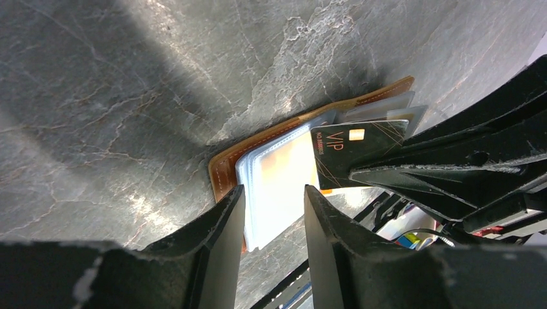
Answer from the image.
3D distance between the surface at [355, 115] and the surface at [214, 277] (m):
0.131
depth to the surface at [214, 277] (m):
0.072
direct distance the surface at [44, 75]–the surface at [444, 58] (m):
0.276
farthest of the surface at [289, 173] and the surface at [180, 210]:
surface at [289, 173]
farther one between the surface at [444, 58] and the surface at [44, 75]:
surface at [444, 58]
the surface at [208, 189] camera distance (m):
0.151
